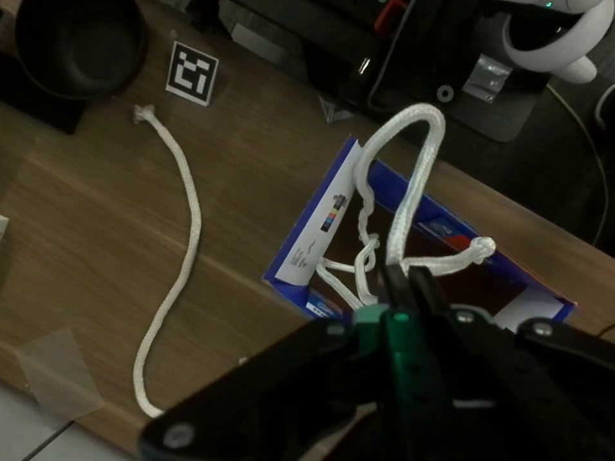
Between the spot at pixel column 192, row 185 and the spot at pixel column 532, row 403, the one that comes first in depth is the spot at pixel column 532, row 403.
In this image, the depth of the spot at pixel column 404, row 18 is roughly 20.1 inches.
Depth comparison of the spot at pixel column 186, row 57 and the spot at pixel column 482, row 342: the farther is the spot at pixel column 186, row 57.
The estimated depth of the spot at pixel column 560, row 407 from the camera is 3.3 inches.
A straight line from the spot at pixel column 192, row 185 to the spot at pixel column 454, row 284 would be 15.7 inches long.
